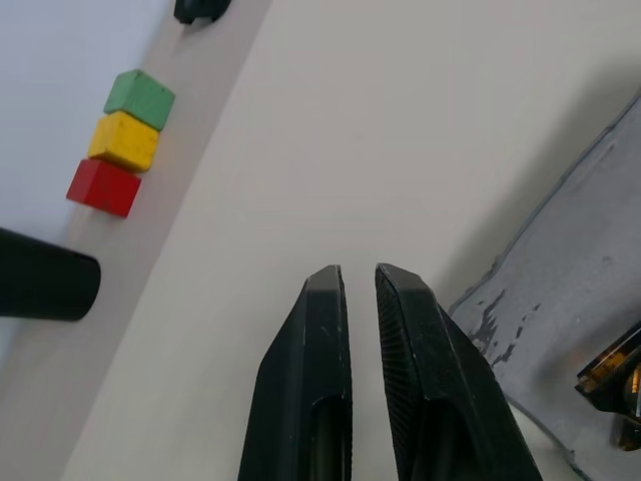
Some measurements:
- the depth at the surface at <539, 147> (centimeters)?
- ~16.2cm
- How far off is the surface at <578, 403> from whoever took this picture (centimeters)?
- ~12.3cm
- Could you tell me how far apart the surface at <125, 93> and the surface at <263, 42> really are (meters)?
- ~0.135m
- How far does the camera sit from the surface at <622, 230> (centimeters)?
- ~12.5cm
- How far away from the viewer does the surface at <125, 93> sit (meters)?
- ~0.351m
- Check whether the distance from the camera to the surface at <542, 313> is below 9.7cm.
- no
